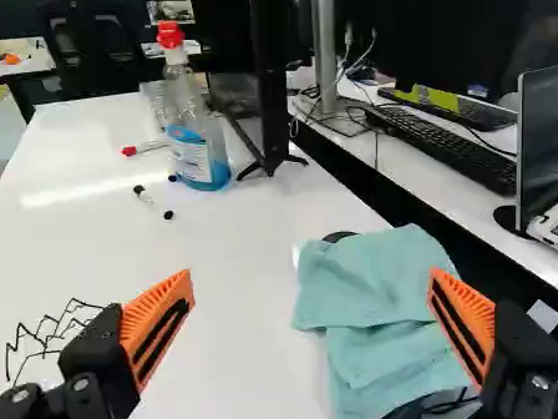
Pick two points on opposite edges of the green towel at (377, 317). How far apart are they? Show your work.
True size: about 19.6 cm
Opposite edges: (364, 235), (392, 408)
Size in pixels = sqrt((392 - 364)^2 + (408 - 235)^2) = 175 px
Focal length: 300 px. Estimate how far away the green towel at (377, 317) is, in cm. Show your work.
Distance from the camera = focal length * true size / size in pixels = 300 * 19.6 / 175 = 33.6 cm
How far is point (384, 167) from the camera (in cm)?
61.8
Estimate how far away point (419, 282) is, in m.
0.34
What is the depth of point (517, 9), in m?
0.46
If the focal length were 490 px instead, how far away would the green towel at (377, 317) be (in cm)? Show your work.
Distance from the camera = focal length * true size / size in pixels = 490 * 19.6 / 175 = 54.9 cm
